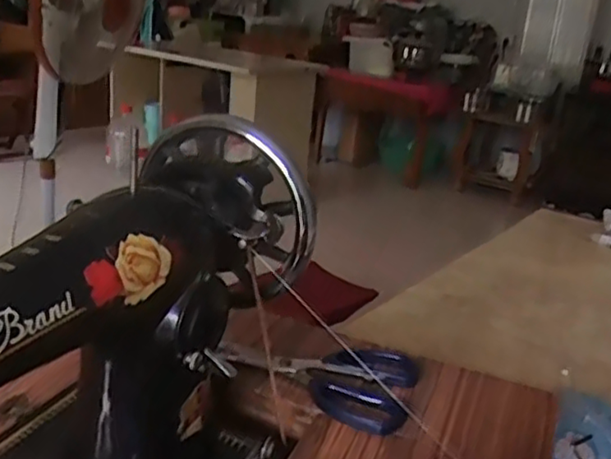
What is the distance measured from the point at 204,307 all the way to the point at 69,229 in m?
0.098

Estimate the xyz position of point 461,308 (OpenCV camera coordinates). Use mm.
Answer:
(293, 149, 1232)

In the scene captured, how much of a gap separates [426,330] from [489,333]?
113mm

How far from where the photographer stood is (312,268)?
1902 millimetres

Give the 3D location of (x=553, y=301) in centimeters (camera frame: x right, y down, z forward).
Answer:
(50.6, 14.7, 133.7)

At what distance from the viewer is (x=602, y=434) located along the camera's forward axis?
0.778 meters

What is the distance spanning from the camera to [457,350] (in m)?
1.167

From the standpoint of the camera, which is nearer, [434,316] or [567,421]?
[567,421]

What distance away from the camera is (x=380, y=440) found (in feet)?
1.556

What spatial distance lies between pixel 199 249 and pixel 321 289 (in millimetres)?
1485

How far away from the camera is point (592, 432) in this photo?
782 mm

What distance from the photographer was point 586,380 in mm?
1116

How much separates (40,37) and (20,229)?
0.651m

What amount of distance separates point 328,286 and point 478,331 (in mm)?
733

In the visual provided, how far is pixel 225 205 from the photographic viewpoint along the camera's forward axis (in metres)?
0.411

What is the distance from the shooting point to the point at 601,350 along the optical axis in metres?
1.171

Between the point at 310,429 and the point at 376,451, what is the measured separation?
0.052 metres

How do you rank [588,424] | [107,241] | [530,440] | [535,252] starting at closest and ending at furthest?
[107,241], [530,440], [588,424], [535,252]

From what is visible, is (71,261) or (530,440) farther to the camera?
(530,440)

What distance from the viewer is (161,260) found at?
345mm

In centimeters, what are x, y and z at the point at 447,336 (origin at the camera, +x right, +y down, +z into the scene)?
(25.6, 19.1, 117.5)

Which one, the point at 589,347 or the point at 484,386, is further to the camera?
the point at 589,347

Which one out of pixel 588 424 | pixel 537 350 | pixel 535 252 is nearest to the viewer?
pixel 588 424
